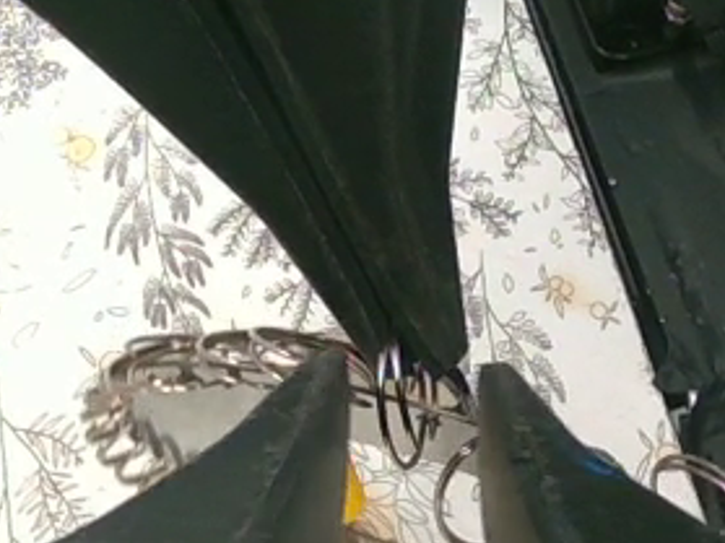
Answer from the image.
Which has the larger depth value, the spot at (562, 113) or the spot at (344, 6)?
The spot at (562, 113)
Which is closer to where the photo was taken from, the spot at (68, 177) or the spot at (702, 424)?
The spot at (702, 424)
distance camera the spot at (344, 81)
11.4cm
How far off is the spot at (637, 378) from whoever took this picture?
31.2cm
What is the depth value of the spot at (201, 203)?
36.2cm
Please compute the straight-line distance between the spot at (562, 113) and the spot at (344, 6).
27.0cm
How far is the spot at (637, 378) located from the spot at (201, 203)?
16.0cm
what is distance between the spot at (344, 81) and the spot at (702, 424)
22.8cm
